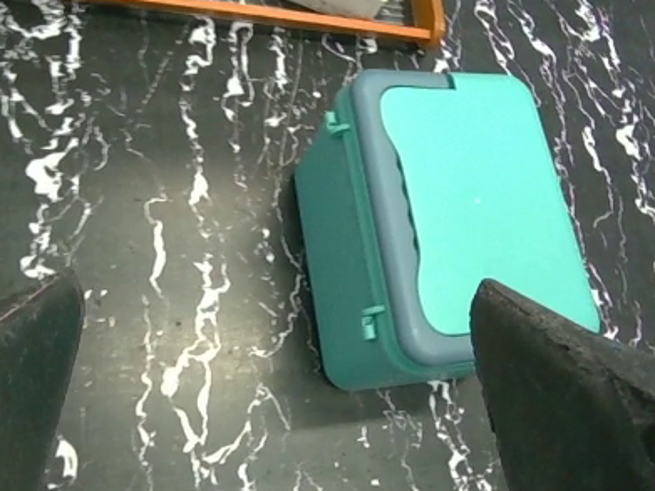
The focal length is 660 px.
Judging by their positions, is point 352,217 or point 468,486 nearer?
point 352,217

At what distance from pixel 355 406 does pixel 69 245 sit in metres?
0.262

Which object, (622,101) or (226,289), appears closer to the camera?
(226,289)

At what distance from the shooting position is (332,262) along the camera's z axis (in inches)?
19.68

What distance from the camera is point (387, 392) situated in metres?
0.553

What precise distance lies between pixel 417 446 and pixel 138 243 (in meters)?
0.279

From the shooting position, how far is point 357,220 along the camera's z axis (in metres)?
0.448

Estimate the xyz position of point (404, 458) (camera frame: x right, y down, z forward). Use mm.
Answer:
(61, 170, 540)

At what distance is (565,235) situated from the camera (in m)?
0.468

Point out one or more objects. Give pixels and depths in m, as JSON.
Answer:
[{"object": "kit", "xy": [453, 211], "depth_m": 0.443}]

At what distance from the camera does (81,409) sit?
0.470 meters

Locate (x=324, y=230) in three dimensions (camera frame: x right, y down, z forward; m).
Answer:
(-0.003, -0.012, 0.511)

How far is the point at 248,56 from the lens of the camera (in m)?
0.613

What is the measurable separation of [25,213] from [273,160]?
21.4cm

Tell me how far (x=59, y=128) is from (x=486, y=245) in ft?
1.157

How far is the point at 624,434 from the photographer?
0.086 meters

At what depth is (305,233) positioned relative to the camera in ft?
1.806

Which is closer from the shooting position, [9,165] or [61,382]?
[61,382]
